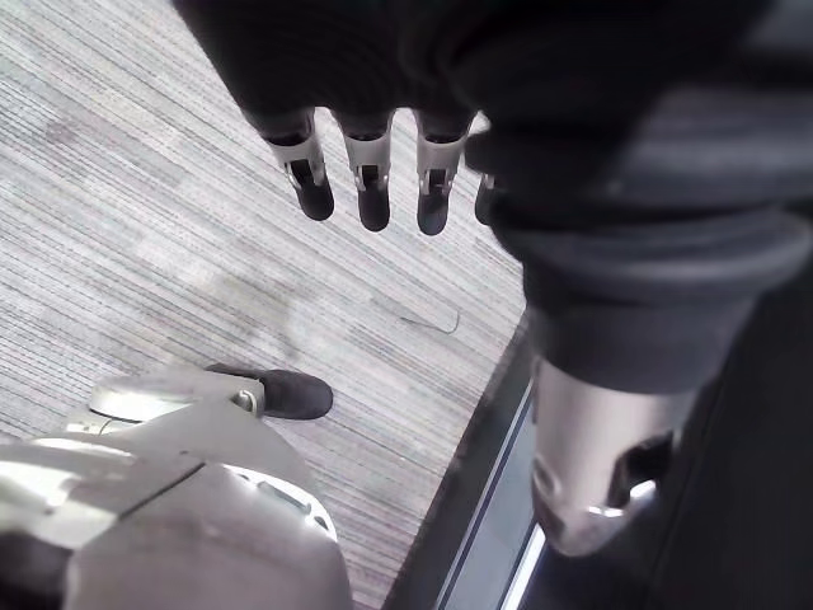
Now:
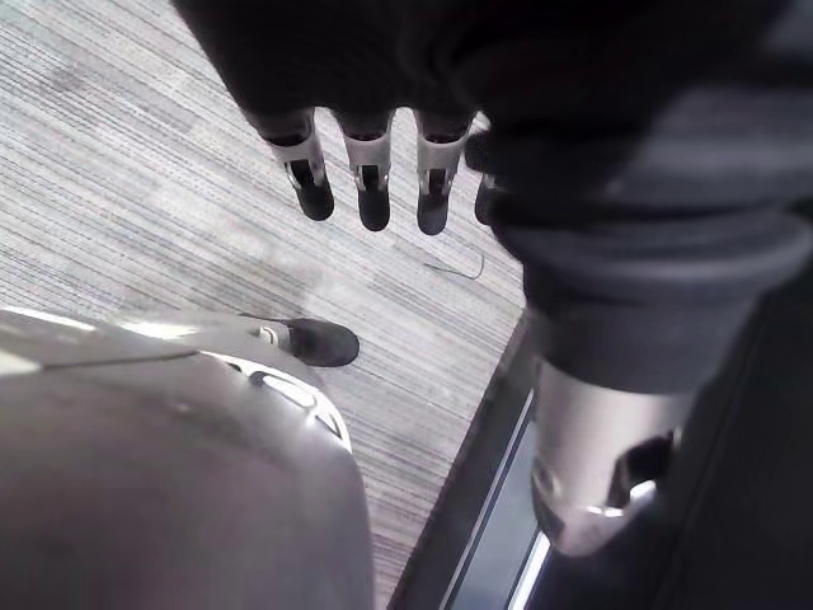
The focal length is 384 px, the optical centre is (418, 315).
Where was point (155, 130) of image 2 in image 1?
[144, 183]
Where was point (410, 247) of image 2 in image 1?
[388, 301]
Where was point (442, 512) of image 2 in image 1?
[410, 572]
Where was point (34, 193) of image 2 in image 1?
[17, 240]
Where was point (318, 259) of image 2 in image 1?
[296, 311]
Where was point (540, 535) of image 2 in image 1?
[506, 602]
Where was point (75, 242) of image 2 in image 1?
[53, 289]
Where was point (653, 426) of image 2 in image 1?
on the gripper
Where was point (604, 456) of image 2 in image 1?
on the gripper
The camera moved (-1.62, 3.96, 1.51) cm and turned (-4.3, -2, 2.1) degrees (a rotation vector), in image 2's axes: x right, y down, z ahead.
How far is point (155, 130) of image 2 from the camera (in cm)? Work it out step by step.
In image 1: (144, 183)
Lens distortion: small
Corrected for the turn = (144, 183) rotated by (4.3, 2, -2.1) degrees = (151, 164)
Shift in y = 164 - 130 = 34 px
Pixels from centre = 164 - 315 = -151 px
Depth = (focal length * move down - pixels from centre * move ahead) / shift = (384 * 3.96 - (-151) * 1.51) / 34 = (1520.64 - (-228.01)) / 34 = 1748.65 / 34 = 51.4 cm
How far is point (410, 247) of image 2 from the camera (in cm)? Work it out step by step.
In image 1: (388, 301)
Lens distortion: small
Corrected for the turn = (388, 301) rotated by (4.3, 2, -2.1) degrees = (400, 273)
Shift in y = 273 - 247 = 26 px
Pixels from centre = 273 - 315 = -42 px
Depth = (focal length * move down - pixels from centre * move ahead) / shift = (384 * 3.96 - (-42) * 1.51) / 26 = (1520.64 - (-63.42)) / 26 = 1584.06 / 26 = 60.9 cm
